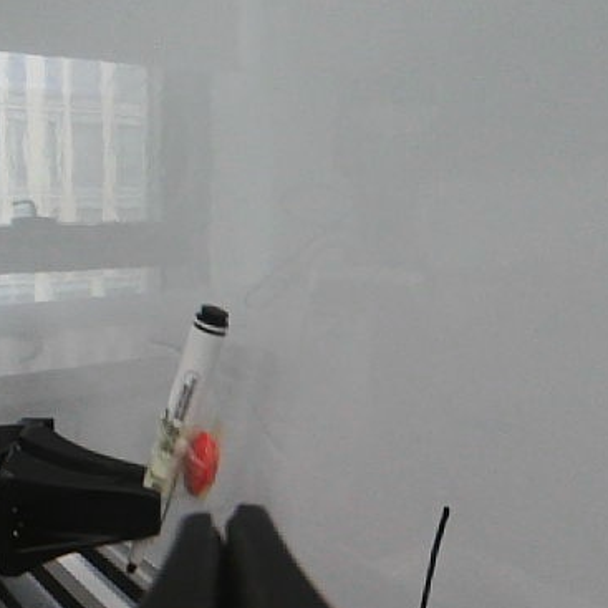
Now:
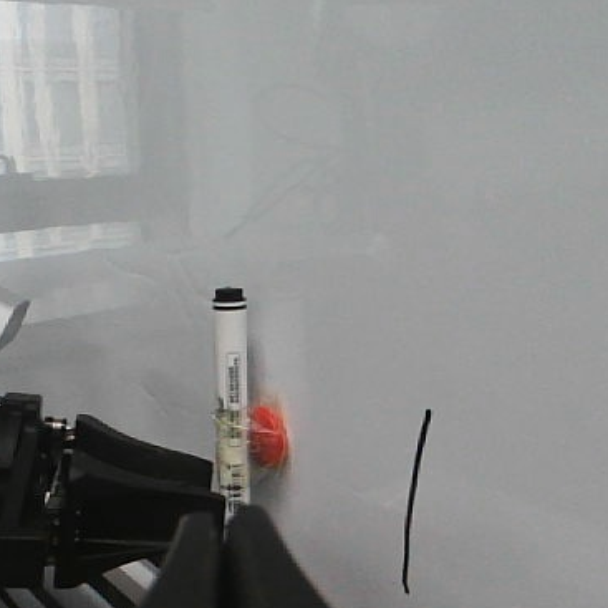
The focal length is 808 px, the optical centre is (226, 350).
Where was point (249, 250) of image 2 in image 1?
[265, 306]
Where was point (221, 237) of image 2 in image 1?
[237, 292]
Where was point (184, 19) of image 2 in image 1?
[210, 79]
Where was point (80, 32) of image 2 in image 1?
[109, 86]
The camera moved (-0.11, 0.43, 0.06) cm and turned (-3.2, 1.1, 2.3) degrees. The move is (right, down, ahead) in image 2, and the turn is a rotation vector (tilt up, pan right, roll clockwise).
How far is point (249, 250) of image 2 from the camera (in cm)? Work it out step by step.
Match in image 1: (265, 306)
Lens distortion: small
Without the rotation = (265, 306) rotated by (3.2, -1.1, -2.3) degrees = (247, 259)
Shift in y = 259 - 250 = 9 px, too small to triangulate
Depth by eye ≈ 37.5 cm
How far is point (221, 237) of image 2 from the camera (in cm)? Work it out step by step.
Match in image 1: (237, 292)
Lens distortion: small
Without the rotation = (237, 292) rotated by (3.2, -1.1, -2.3) degrees = (218, 246)
Shift in y = 246 - 237 = 9 px, too small to triangulate
Depth by eye ≈ 39.1 cm
